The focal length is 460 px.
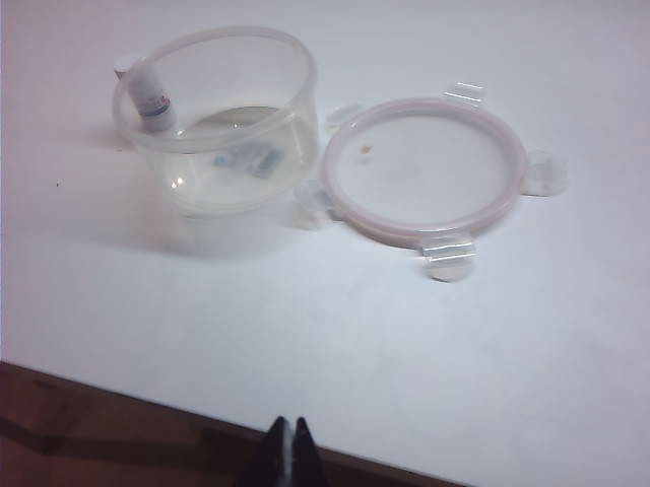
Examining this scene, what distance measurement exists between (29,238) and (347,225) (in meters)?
0.257

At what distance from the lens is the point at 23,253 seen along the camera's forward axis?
365mm

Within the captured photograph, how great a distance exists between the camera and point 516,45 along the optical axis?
46.6 cm

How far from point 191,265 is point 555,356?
246mm

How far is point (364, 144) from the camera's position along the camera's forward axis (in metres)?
0.392

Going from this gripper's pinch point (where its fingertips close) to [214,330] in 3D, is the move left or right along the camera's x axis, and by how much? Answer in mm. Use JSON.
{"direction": "left", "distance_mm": 67}

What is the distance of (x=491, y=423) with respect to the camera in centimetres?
24.7

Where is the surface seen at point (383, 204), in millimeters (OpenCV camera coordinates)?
(40, -28, 349)

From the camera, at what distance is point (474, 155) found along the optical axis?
37.0 cm

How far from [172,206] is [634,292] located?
13.20 inches

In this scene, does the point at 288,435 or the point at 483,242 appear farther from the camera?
the point at 483,242

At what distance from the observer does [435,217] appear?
1.098 ft

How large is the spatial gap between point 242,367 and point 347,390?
2.63 inches

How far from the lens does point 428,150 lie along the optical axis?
38.1cm

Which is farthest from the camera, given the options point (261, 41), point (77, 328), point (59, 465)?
point (59, 465)

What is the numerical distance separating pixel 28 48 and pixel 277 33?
1.327 ft

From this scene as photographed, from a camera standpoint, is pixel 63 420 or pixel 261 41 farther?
pixel 63 420

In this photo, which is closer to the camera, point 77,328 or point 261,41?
point 77,328

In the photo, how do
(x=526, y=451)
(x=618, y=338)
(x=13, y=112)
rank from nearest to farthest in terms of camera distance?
(x=526, y=451) < (x=618, y=338) < (x=13, y=112)

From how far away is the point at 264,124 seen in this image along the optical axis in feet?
1.027

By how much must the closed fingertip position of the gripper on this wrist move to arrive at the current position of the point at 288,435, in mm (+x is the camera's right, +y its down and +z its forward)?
(-14, 69, 157)

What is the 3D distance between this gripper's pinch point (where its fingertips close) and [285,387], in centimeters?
18.4

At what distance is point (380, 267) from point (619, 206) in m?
0.174

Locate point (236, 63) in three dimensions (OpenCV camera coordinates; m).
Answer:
(-0.086, -0.163, 0.422)

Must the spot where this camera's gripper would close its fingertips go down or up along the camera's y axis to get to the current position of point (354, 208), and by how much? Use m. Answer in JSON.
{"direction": "up", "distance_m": 0.062}

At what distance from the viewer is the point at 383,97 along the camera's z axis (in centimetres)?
43.8

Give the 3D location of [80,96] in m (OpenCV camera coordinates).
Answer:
(-0.269, -0.156, 0.498)
